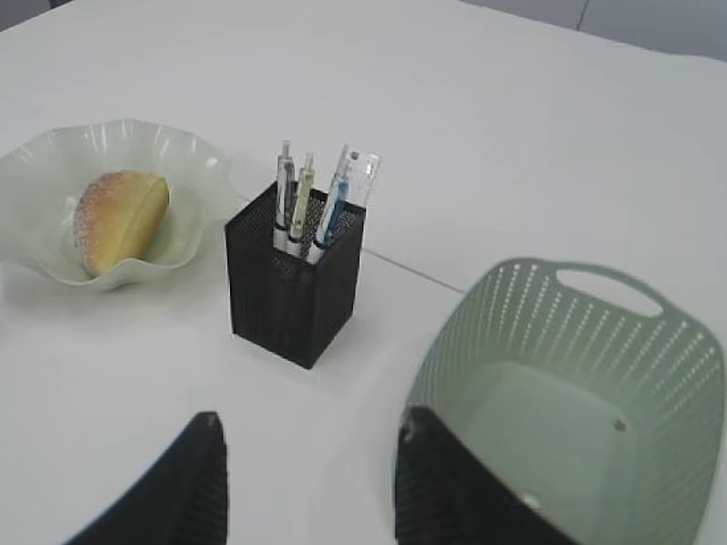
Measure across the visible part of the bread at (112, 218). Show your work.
Actual size ≈ 6.3 cm
Edge pixels: (79, 201), (152, 238)
Apparent size = √((152 - 79)² + (238 - 201)²) = 82 px
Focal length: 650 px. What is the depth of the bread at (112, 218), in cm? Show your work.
Depth = focal length · actual size / apparent size = 650 · 6.3 / 82 = 49.9 cm
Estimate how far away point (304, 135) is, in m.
0.72
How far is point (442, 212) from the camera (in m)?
0.63
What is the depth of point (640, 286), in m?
0.42
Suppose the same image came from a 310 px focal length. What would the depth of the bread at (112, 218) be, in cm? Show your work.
Depth = focal length · actual size / apparent size = 310 · 6.3 / 82 = 23.8 cm
